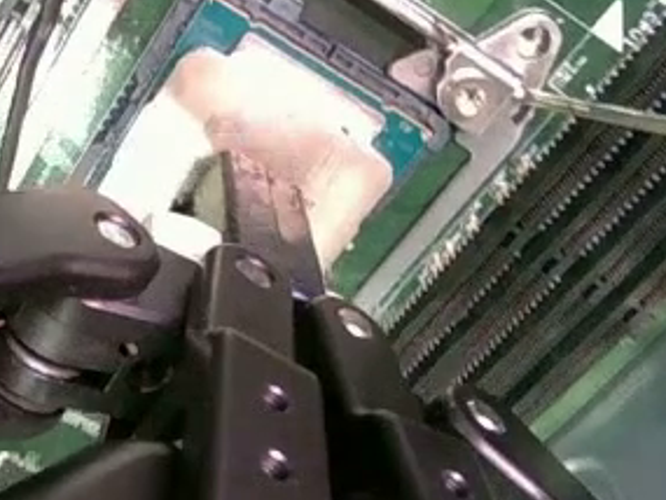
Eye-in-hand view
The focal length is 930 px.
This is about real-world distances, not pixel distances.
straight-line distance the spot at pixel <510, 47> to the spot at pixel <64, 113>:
77 mm
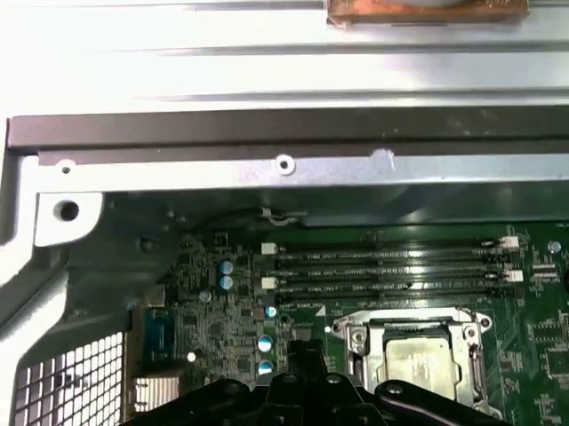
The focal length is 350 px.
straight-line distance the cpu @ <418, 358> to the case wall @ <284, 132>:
186 mm
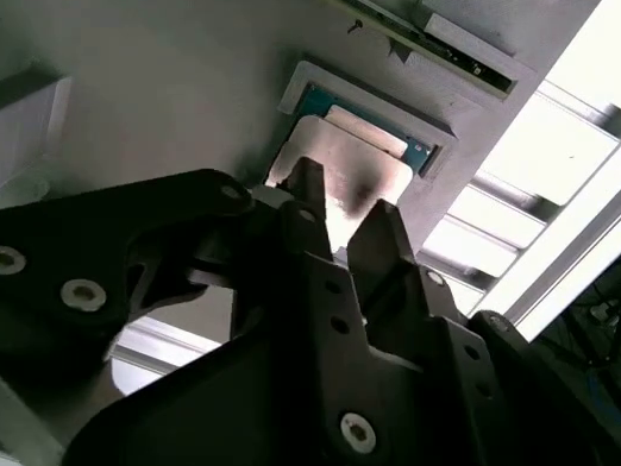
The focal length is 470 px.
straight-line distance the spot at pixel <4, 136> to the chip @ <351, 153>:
104 mm
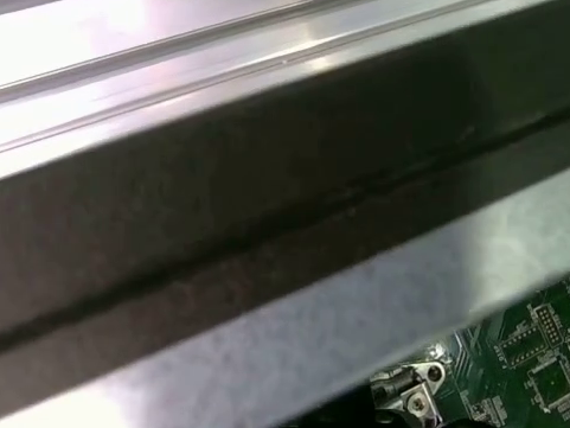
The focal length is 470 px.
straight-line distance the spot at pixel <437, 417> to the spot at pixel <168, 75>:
175 mm
